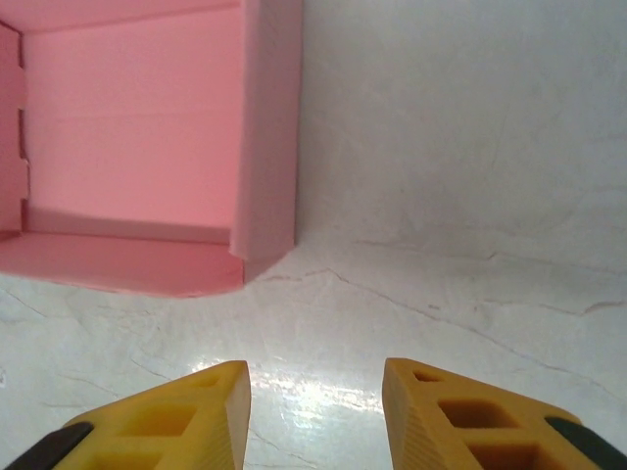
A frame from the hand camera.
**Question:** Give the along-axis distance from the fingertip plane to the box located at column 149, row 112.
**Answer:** Roughly 11.1 cm.

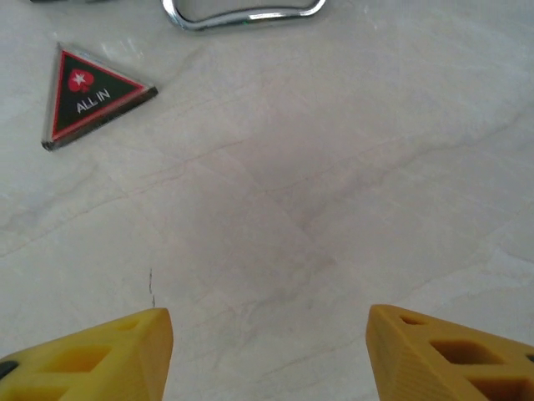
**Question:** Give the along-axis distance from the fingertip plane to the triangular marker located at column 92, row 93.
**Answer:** Roughly 12.7 cm.

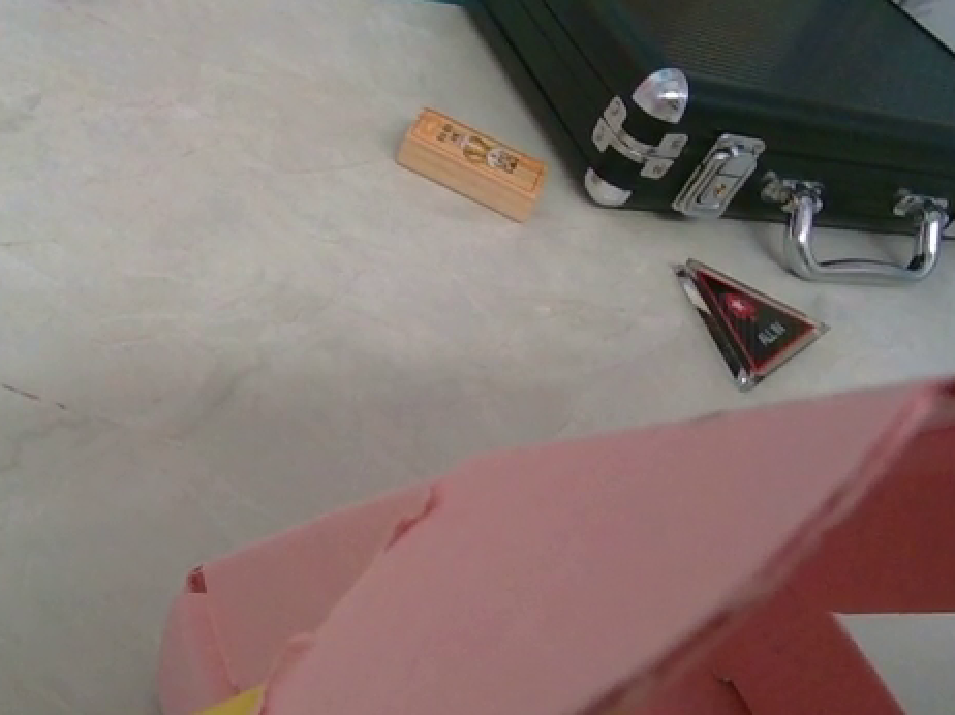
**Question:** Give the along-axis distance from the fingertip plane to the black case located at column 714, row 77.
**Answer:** Roughly 29.2 cm.

